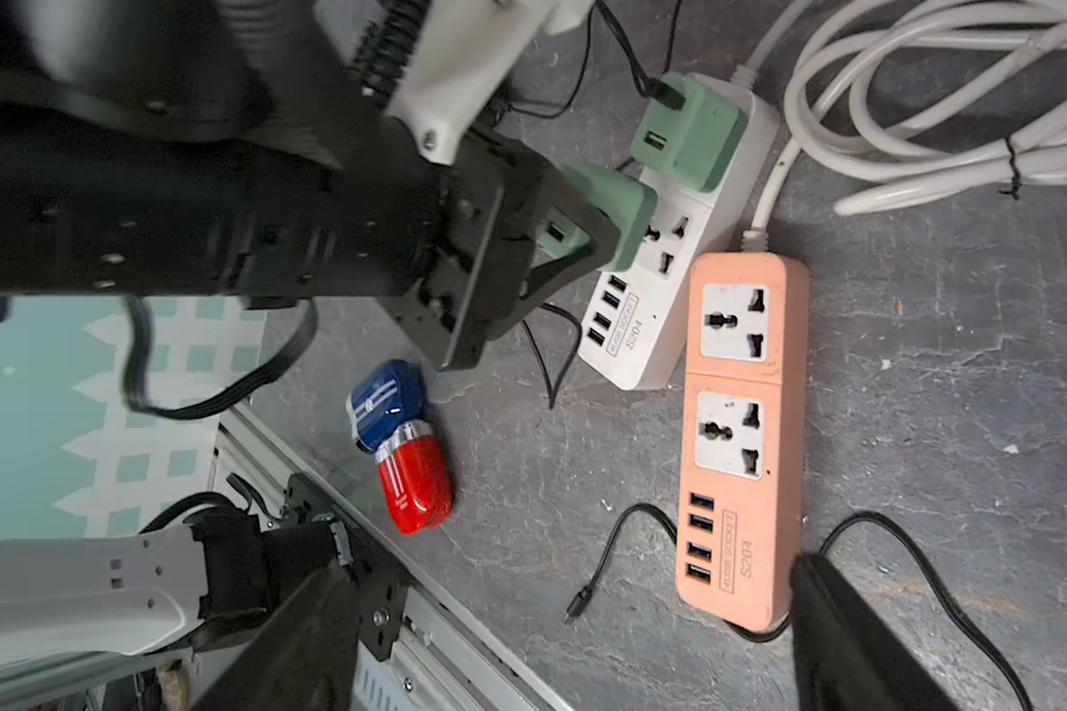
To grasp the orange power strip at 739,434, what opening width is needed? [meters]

about 0.054 m

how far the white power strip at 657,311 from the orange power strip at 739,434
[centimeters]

about 7.1 cm

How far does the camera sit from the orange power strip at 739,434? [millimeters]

about 283 mm

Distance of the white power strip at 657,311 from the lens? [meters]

about 0.319 m

